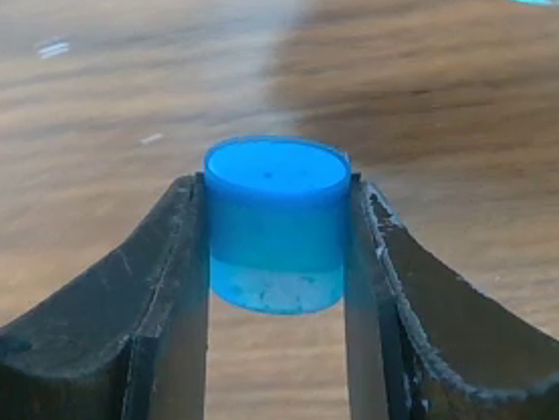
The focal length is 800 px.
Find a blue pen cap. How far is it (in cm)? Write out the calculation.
Pixel: (277, 190)
Edge pixels: (277, 138), (277, 311)
Size in the image = 311 - 138 = 173 px
Actual size ~ 3.1 cm
Depth = focal length * actual size / size in the image = 800 * 3.1 / 173 = 14.3 cm
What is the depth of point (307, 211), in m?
0.135
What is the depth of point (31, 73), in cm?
18.6
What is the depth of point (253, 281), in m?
0.140
